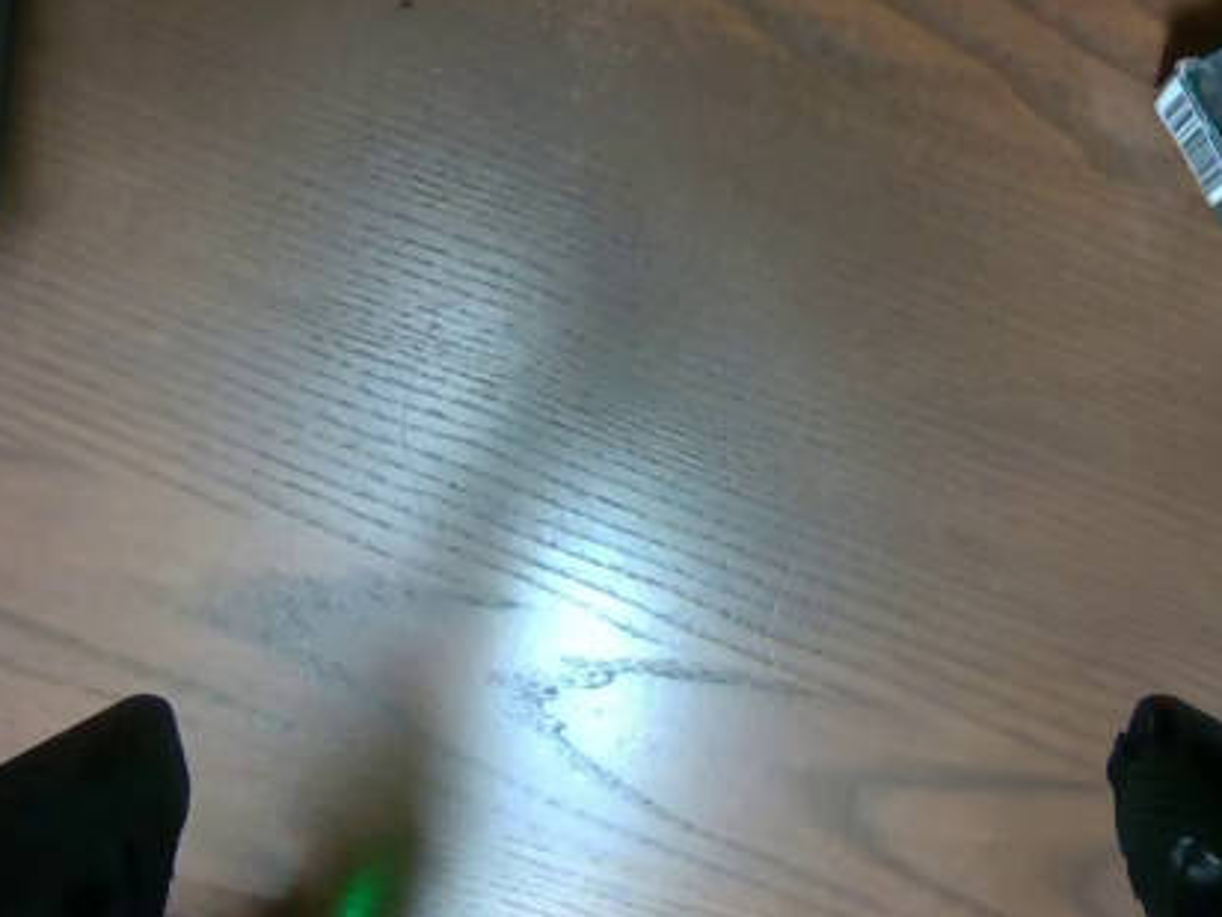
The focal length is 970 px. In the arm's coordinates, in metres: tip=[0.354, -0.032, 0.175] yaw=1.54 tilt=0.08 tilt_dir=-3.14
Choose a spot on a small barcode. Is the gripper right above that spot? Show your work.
Small barcode: at (1176, 105)
Where the gripper would land: (638, 292)
Error right in the picture ≈ 0.129 m
Error up in the picture ≈ 0.053 m
Picture right, in the arm's axes = (cos(yaw), sin(yaw)) = (cos(1.54), sin(1.54)) = (0.031, 1.000)
Picture up, in the arm's axes = (-sin(yaw), cos(yaw)) = (-1.000, 0.031)
Move = error right × picture right + error up × picture up = 0.129 × (0.031, 1.000) + 0.053 × (-1.000, 0.031) = (-0.049, 0.131) m
Goal = tip + move = (0.354, -0.032) + (-0.049, 0.131) = (0.305, 0.099) m
Length of the move = √((-0.049)² + 0.131²) = 0.140 m
Lined up (within 0.02 m)? 0.140 ≥ 0.02, so no
